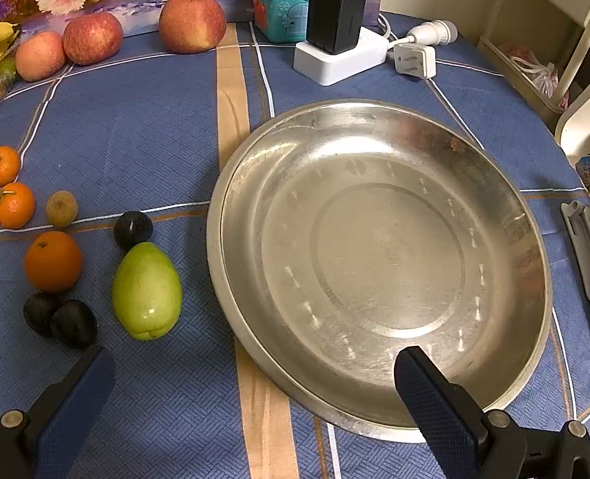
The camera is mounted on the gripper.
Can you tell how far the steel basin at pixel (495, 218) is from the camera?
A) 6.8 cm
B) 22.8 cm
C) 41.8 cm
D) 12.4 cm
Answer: B
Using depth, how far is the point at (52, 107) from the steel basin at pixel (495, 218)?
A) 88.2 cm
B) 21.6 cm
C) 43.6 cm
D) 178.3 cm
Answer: C
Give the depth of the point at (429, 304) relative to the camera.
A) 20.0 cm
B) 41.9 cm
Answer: A
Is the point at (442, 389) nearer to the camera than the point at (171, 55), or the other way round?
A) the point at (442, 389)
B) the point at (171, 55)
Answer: A
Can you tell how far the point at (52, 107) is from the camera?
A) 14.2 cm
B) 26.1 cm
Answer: B
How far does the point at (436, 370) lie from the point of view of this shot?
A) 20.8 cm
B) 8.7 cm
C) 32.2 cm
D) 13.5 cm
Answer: B
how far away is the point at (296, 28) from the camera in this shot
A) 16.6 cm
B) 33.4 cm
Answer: B
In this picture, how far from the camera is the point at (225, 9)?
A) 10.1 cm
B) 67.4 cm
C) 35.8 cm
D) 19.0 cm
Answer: C
